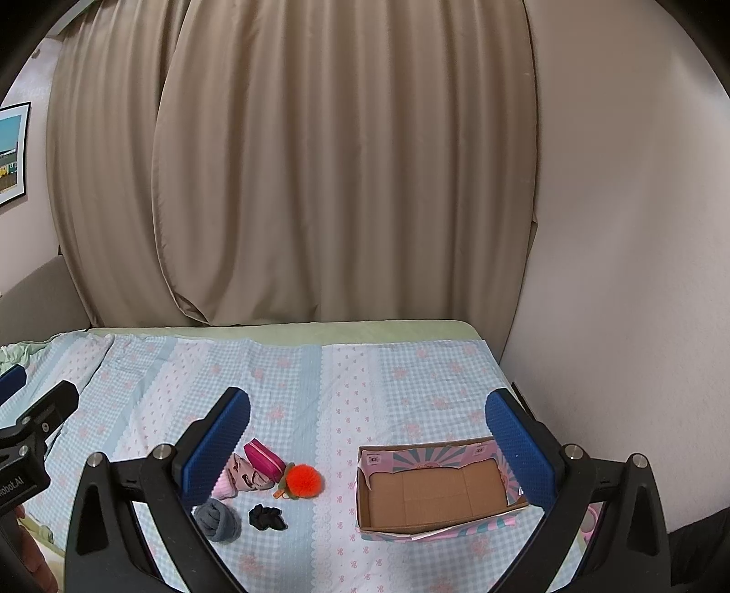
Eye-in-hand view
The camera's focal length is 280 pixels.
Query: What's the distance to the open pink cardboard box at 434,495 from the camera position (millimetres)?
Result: 453 mm.
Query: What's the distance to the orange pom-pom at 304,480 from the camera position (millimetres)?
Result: 459 mm.
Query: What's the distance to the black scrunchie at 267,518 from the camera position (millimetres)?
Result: 396 mm.
